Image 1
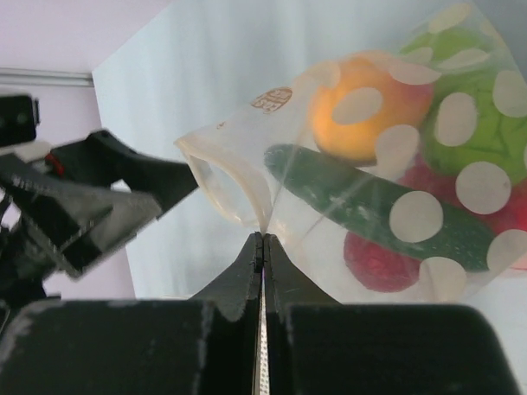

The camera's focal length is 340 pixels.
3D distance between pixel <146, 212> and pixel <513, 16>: 0.34 m.
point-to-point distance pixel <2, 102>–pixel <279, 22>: 0.32 m.
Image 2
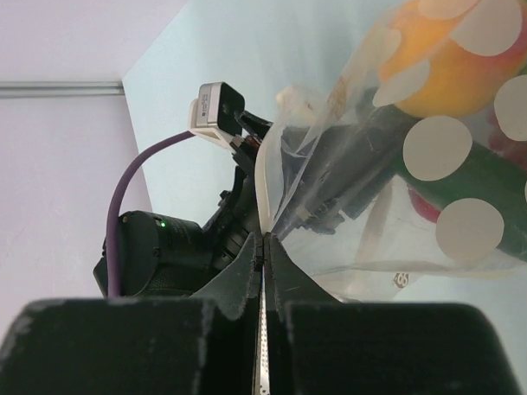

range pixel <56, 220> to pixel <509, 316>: 0.90 m.
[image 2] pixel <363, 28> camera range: 0.35 m.
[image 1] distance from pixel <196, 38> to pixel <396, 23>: 0.34 m.
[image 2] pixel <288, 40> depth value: 0.43 m.
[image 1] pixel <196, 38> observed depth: 0.54 m.
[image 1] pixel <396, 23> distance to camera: 0.33 m.
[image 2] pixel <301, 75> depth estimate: 0.42 m.
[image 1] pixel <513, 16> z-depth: 0.27 m.
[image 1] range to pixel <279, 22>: 0.43 m.
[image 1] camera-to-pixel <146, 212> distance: 0.25 m.
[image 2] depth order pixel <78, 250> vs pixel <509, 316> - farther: Pixel <78, 250>.
